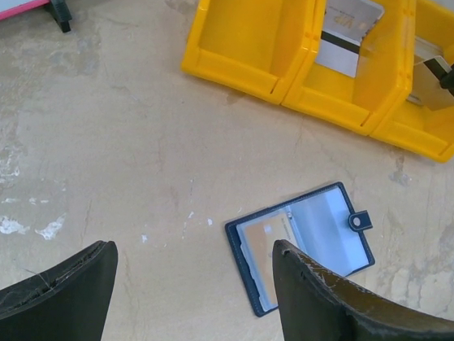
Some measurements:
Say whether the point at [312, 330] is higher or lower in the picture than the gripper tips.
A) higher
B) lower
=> B)
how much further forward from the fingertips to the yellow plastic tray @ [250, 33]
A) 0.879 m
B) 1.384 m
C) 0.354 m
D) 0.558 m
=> C)
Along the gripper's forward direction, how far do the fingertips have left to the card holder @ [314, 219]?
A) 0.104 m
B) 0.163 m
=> B)
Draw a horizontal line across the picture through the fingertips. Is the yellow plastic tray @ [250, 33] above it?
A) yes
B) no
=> A)
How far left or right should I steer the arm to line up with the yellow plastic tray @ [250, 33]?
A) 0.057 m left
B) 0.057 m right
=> B)
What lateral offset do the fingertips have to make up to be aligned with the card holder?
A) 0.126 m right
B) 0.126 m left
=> A)
